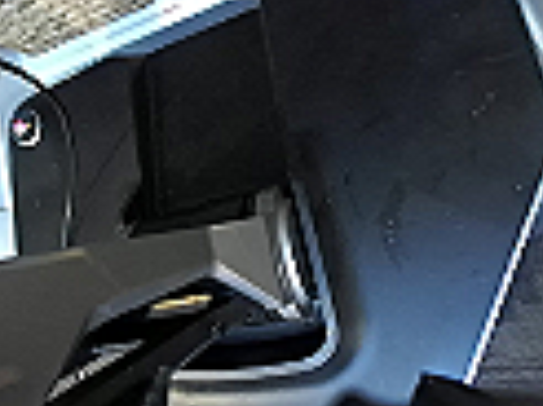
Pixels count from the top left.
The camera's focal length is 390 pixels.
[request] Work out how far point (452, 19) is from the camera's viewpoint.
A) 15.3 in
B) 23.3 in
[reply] A)
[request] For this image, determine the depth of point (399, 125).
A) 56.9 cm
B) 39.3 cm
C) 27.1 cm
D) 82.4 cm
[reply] B)
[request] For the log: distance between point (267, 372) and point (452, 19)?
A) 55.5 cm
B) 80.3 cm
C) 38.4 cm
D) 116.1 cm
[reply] C)
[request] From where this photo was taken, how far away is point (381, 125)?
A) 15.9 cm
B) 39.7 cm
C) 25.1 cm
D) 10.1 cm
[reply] B)
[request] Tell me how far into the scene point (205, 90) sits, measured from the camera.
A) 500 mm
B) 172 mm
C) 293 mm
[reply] A)
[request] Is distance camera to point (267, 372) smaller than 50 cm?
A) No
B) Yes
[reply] B)
